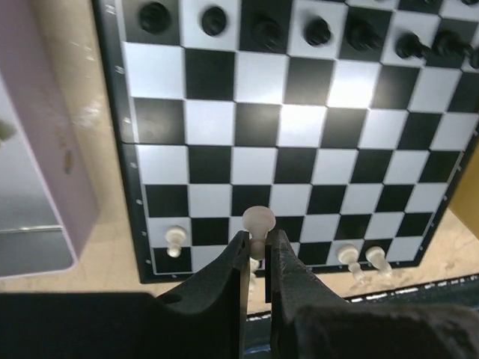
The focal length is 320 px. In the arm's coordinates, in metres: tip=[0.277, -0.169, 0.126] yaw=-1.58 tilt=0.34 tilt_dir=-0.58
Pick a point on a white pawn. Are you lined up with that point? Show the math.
White pawn: at (374, 253)
Where the gripper would land: (244, 148)
Gap right in the picture ≈ 0.118 m
Gap up in the picture ≈ -0.121 m
Picture right, in the arm's axes = (cos(yaw), sin(yaw)) = (cos(-1.58), sin(-1.58)) = (-0.009, -1.000)
Picture up, in the arm's axes = (-sin(yaw), cos(yaw)) = (1.000, -0.009)
Move = gap right × picture right + gap up × picture up = 0.118 × (-0.009, -1.000) + (-0.121) × (1.000, -0.009) = (-0.122, -0.117) m
Target = tip + move = (0.277, -0.169) + (-0.122, -0.117) = (0.155, -0.286) m
Length of the move = √((-0.122)² + (-0.117)²) = 0.169 m
Lined up (within 0.02 m)? 0.169 ≥ 0.02, so no
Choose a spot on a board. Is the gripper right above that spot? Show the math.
Board: at (325, 132)
Where the gripper would land: (244, 148)
Gap right in the picture ≈ 0.059 m
Gap up in the picture ≈ 0.008 m
Picture right, in the arm's axes = (cos(yaw), sin(yaw)) = (cos(-1.58), sin(-1.58)) = (-0.009, -1.000)
Picture up, in the arm's axes = (-sin(yaw), cos(yaw)) = (1.000, -0.009)
Move = gap right × picture right + gap up × picture up = 0.059 × (-0.009, -1.000) + 0.008 × (1.000, -0.009) = (0.007, -0.059) m
Target = tip + move = (0.277, -0.169) + (0.007, -0.059) = (0.284, -0.228) m
Length of the move = √(0.007² + (-0.059)²) = 0.059 m
Lined up (within 0.02 m)? 0.059 ≥ 0.02, so no
